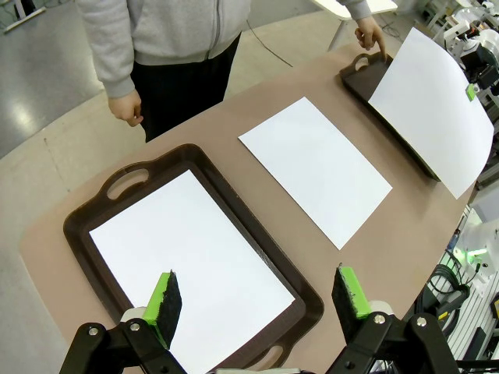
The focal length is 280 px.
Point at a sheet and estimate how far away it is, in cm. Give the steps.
Location: (321, 169)
Endpoints: (274, 117), (366, 219)
Size in pixels = sqrt((366 - 274)**2 + (219 - 117)**2) = 137 px
True size ~ 29.3 cm
Distance from the camera = focal length * true size / size in pixels = 280 * 29.3 / 137 = 59.9 cm
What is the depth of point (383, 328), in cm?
8.6
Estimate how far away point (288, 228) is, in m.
0.503
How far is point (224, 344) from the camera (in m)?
0.400
